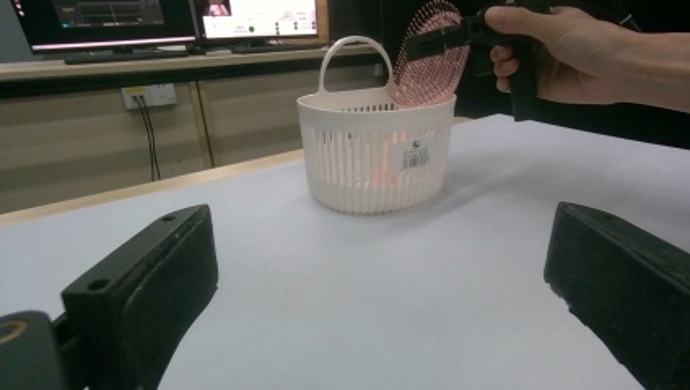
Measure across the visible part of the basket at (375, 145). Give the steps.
Physical size ≈ 14.0 cm
Opposite edges: (299, 117), (447, 137)
Size in pixels = √((447 - 299)² + (137 - 117)²) = 149 px
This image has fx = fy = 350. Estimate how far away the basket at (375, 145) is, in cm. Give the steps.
Distance = focal length × physical size / size in pixels = 350 × 14.0 / 149 = 32.9 cm
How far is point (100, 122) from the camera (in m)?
1.23
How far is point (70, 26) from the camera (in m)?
1.37
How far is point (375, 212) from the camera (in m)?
0.34
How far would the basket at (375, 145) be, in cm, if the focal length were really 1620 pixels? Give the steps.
Distance = focal length × physical size / size in pixels = 1620 × 14.0 / 149 = 152.2 cm
